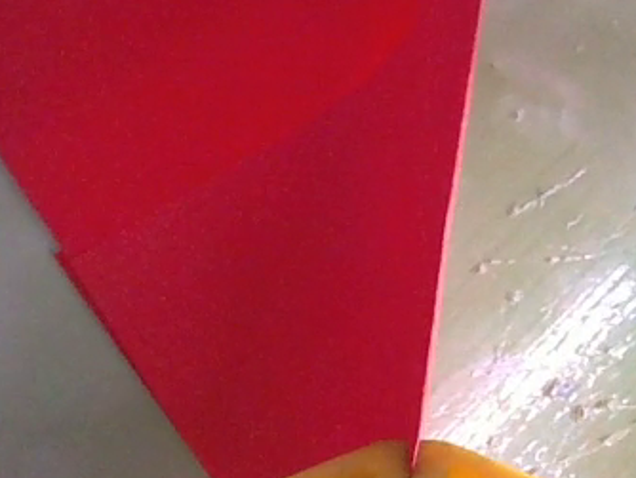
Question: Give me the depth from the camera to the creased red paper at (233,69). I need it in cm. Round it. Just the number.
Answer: 11

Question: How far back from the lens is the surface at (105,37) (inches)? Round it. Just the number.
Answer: 4

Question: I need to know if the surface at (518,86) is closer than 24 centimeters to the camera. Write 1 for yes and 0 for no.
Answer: 1

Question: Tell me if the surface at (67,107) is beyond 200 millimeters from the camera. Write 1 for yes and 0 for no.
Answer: 0

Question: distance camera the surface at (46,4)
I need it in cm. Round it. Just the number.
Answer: 11

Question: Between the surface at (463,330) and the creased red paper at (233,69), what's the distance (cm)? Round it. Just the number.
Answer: 5

